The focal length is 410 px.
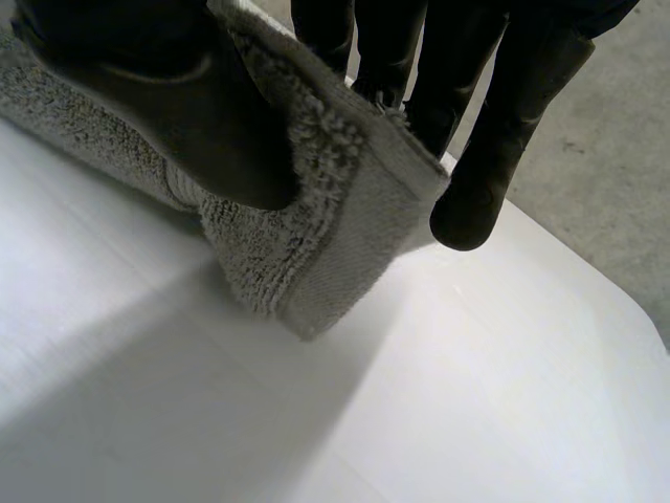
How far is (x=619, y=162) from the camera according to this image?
0.544 m

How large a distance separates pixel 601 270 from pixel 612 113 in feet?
0.722

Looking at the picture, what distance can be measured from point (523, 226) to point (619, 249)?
0.151m

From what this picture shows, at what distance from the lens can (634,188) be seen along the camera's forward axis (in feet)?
1.791

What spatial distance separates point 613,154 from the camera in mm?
543

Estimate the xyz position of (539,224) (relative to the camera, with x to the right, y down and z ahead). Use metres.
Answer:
(0.309, -0.035, 0.610)

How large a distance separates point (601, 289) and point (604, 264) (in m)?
0.078

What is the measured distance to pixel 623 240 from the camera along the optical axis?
573 millimetres

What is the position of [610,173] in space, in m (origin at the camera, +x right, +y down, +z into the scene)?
(0.378, -0.101, 0.552)

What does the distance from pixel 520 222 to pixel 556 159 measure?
0.346ft

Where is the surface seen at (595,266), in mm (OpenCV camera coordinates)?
(386, 27, 599)

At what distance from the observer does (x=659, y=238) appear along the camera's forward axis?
0.554 m

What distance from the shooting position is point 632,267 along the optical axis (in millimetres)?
580

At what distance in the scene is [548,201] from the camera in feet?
1.958

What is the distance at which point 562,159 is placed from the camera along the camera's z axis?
22.46 inches

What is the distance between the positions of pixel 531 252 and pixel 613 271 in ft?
0.636

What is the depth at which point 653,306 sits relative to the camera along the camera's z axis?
58.5cm

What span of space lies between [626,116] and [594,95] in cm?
4.8
